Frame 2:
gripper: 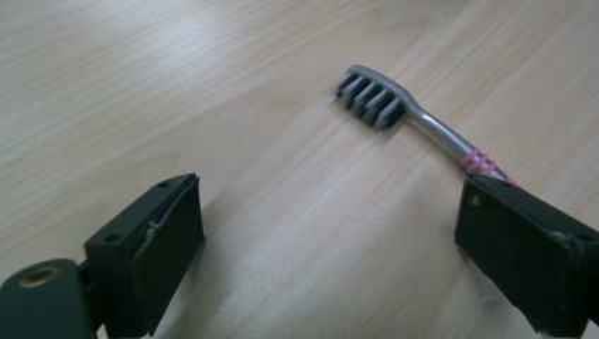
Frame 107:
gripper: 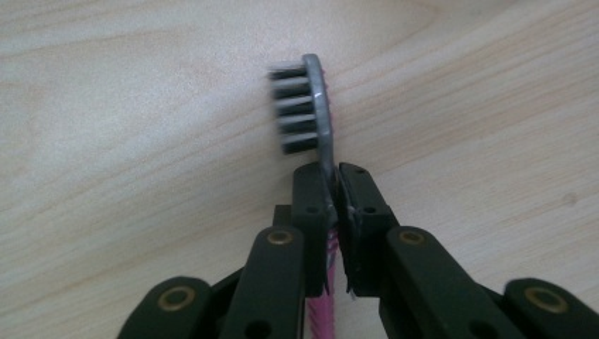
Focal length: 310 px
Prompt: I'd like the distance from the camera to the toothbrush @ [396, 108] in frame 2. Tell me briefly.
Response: 0.117 m.

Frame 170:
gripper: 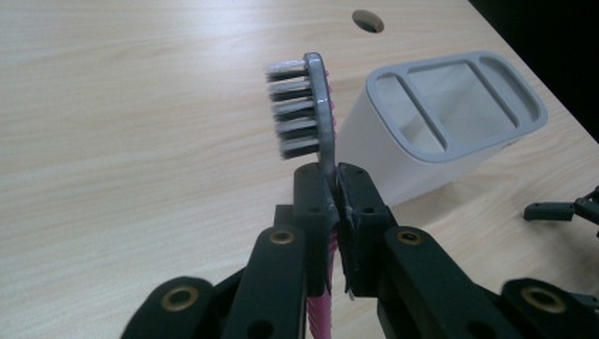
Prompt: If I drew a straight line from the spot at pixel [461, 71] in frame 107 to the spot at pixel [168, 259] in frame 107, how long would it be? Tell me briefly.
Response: Around 0.125 m.

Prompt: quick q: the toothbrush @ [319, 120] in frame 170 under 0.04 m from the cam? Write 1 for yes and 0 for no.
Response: 0

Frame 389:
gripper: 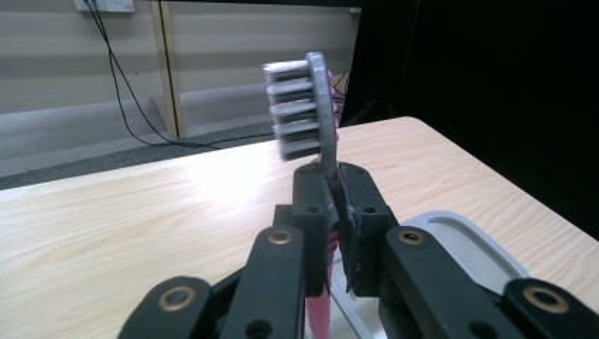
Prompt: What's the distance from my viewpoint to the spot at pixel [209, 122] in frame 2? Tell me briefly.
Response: 0.122 m, roughly.

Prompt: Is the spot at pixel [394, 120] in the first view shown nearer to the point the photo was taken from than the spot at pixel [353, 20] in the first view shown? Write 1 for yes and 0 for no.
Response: 1

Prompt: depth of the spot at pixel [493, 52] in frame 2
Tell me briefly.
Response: Its depth is about 0.143 m.

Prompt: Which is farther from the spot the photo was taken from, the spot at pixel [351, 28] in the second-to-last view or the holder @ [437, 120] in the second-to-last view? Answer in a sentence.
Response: The spot at pixel [351, 28] in the second-to-last view is the farther one.

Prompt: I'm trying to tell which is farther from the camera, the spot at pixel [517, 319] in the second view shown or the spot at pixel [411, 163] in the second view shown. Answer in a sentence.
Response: The spot at pixel [411, 163] in the second view shown is the farther one.

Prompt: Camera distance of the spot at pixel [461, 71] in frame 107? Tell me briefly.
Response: 0.112 m.

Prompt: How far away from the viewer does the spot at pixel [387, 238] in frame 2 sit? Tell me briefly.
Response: It's 0.101 m away.

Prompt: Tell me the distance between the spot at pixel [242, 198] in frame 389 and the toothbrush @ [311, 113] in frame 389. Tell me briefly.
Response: About 0.279 m apart.

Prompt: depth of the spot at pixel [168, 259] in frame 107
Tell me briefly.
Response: Estimated at 0.107 m.

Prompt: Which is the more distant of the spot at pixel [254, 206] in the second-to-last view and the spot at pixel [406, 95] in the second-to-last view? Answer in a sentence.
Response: The spot at pixel [254, 206] in the second-to-last view sits farther back.

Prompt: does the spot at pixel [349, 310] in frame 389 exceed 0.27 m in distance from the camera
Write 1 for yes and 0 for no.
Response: 0

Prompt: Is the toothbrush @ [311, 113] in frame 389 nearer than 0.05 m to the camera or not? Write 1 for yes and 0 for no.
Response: 0

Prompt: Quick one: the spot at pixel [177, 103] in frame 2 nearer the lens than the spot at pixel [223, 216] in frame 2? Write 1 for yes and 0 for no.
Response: 0

